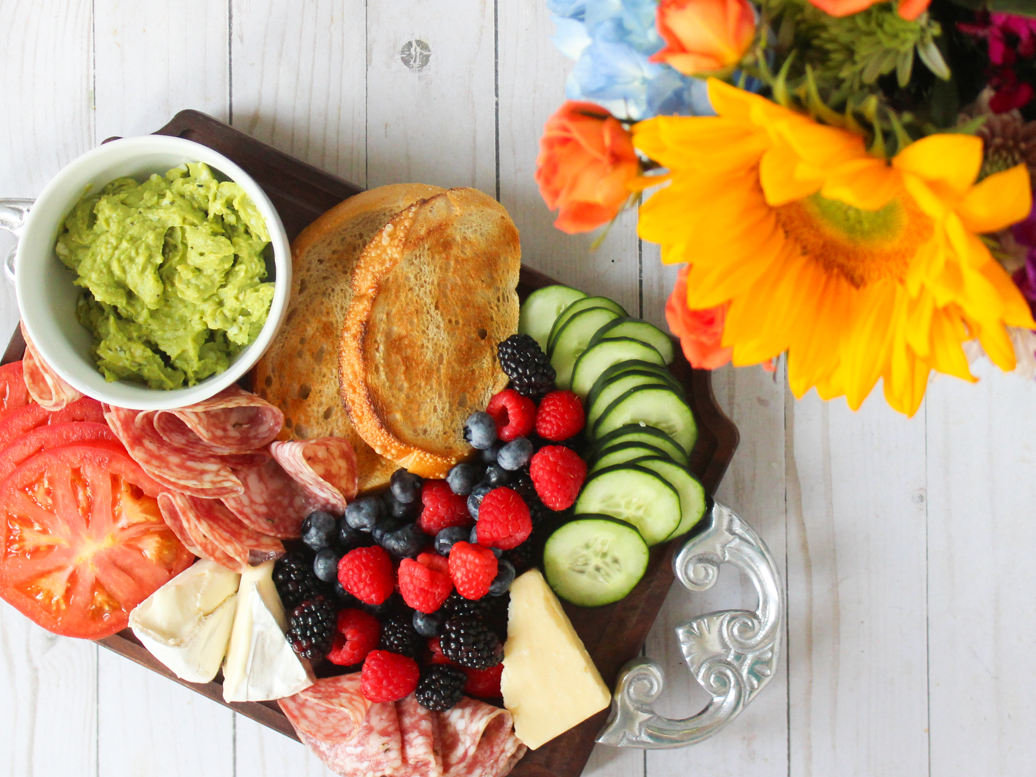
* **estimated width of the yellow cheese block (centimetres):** 3.5
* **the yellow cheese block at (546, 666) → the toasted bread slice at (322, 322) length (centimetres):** 16.2
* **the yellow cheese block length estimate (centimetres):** 6.3
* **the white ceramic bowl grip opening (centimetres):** 9.9
